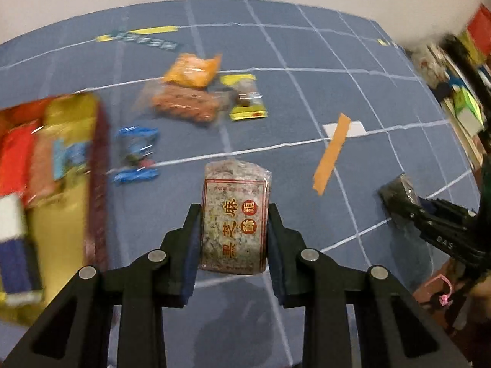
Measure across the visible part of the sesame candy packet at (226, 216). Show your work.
True size ≈ 3.0 cm
Endpoints: (203, 215), (267, 218)
Apparent size = sqrt((267 - 203)^2 + (218 - 215)^2) = 64 px
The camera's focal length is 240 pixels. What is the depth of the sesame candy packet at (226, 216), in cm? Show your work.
Depth = focal length * true size / apparent size = 240 * 3.0 / 64 = 11.2 cm
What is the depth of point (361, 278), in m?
0.06
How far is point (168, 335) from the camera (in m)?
0.16
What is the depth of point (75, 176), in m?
0.21
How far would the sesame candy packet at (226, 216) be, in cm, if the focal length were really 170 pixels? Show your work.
Depth = focal length * true size / apparent size = 170 * 3.0 / 64 = 8.0 cm
